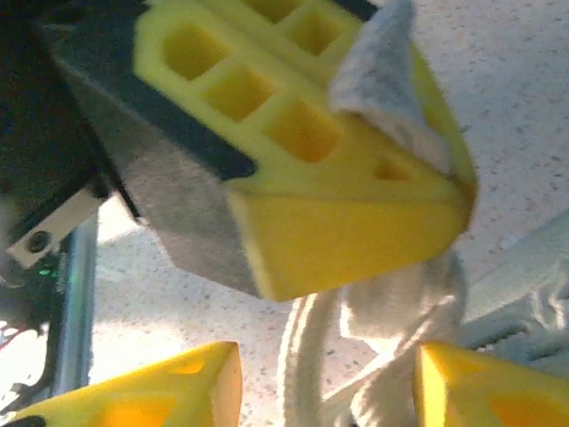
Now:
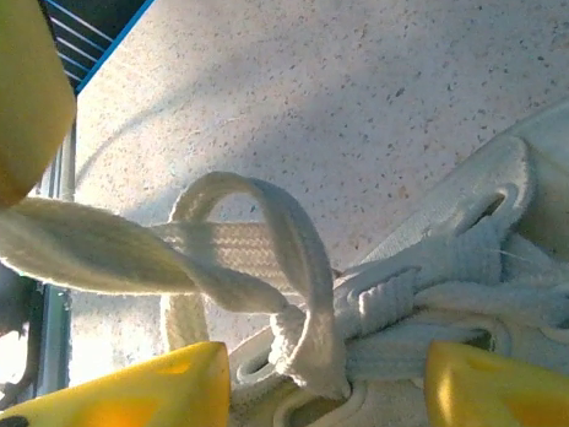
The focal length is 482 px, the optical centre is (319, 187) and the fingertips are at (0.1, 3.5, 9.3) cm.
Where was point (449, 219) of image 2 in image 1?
[550, 278]
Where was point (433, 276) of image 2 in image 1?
[546, 343]
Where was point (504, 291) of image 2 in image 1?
out of view
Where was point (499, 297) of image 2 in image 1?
out of view
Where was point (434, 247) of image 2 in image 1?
[540, 308]
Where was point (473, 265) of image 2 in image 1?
out of view
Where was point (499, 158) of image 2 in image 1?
out of view
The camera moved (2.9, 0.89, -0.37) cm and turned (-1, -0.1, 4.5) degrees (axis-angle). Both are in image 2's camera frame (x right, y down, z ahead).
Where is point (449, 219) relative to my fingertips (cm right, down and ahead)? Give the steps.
In image 1: (550, 278)
Lens distortion: small
Corrected for the turn = (550, 278) rotated by (1, 0.1, -4.5) degrees = (556, 251)
Disparity in x = 556 - 449 = 107 px
Pixels from centre = 556 - 319 = 237 px
Depth = (focal length * move right - pixels from centre * move ahead) / disparity = (482 * 2.9 - 237 * (-0.37)) / 107 = (1397.8 - (-87.69)) / 107 = 1485.49 / 107 = 13.9 cm
Right of the camera = (x - centre x) * depth / focal length = (449 - 319) * 13.9 / 482 = 3.7 cm
Down from the camera = (y - centre y) * depth / focal length = (219 - 187) * 13.9 / 482 = 0.9 cm
From the fingertips = (right, down, depth) - fingertips = (3.7, 0.9, 13.9) - (0.1, 3.5, 9.3) = (3.6, -2.6, 4.6) cm
Between the fingers? no
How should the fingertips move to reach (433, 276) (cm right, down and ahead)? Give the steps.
In image 1: (546, 343)
Lens distortion: small
Corrected for the turn = (546, 343) rotated by (1, 0.1, -4.5) degrees = (557, 316)
Disparity in x = 557 - 433 = 124 px
Pixels from centre = 557 - 319 = 238 px
Depth = (focal length * move right - pixels from centre * move ahead) / disparity = (482 * 2.9 - 238 * (-0.37)) / 124 = (1397.8 - (-88.06)) / 124 = 1485.86 / 124 = 12.0 cm
Right of the camera = (x - centre x) * depth / focal length = (433 - 319) * 12.0 / 482 = 2.8 cm
Down from the camera = (y - centre y) * depth / focal length = (276 - 187) * 12.0 / 482 = 2.2 cm
From the fingertips = (right, down, depth) - fingertips = (2.8, 2.2, 12.0) - (0.1, 3.5, 9.3) = (2.7, -1.3, 2.7) cm
Between the fingers? no
